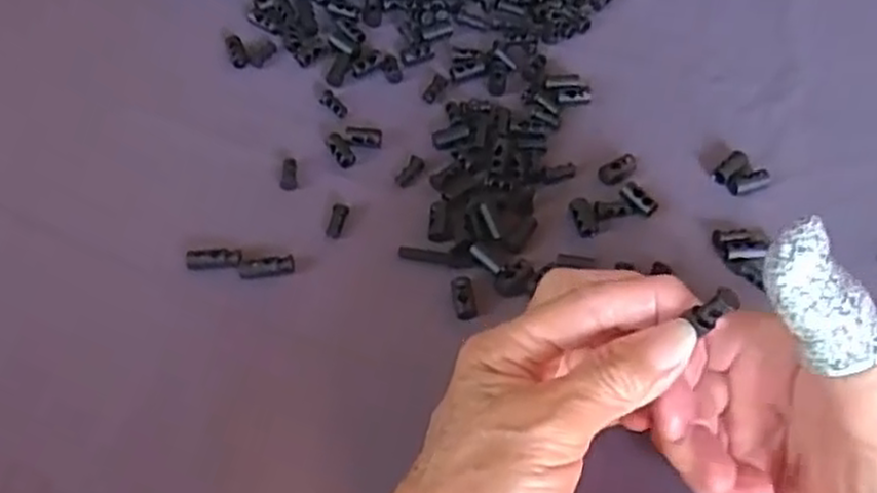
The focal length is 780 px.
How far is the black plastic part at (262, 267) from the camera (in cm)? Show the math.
Edges: (237, 270), (294, 263)
Actual size ≈ 2.6 cm
Size in pixels = √((294 − 237)² + (270 − 263)²) = 57 px
Depth = focal length × actual size ÷ size in pixels = 780 × 2.6 ÷ 57 = 35.6 cm
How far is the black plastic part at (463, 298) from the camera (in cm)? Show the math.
Edges: (459, 276), (467, 320)
Actual size ≈ 2.0 cm
Size in pixels = √((467 − 459)² + (320 − 276)²) = 45 px
Depth = focal length × actual size ÷ size in pixels = 780 × 2.0 ÷ 45 = 34.7 cm
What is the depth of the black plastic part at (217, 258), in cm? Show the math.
Edges: (185, 260), (242, 256)
Actual size ≈ 2.6 cm
Size in pixels = √((242 − 185)² + (260 − 256)²) = 57 px
Depth = focal length × actual size ÷ size in pixels = 780 × 2.6 ÷ 57 = 35.6 cm
